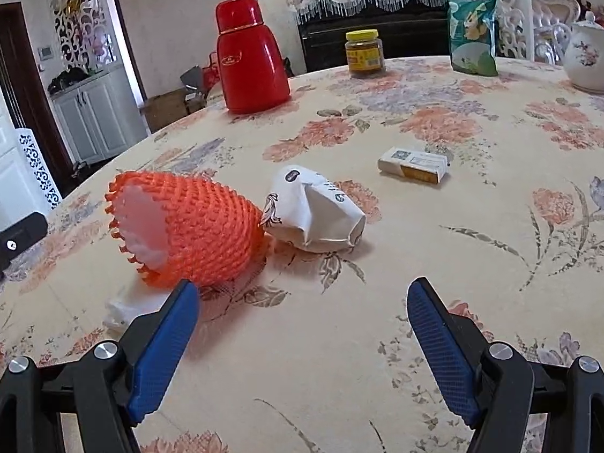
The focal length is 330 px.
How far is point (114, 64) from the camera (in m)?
2.713
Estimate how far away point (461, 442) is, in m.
0.111
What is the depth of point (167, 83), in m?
3.818
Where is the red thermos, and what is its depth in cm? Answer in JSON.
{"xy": [251, 53], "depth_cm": 58.5}
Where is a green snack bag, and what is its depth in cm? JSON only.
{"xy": [472, 23], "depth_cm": 56.7}
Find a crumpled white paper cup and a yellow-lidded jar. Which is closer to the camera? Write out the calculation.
Crumpled white paper cup: at (314, 216), depth ≈ 24.2 cm
Yellow-lidded jar: at (364, 53), depth ≈ 69.0 cm
Comparison: 24.2 < 69.0
Closer: crumpled white paper cup
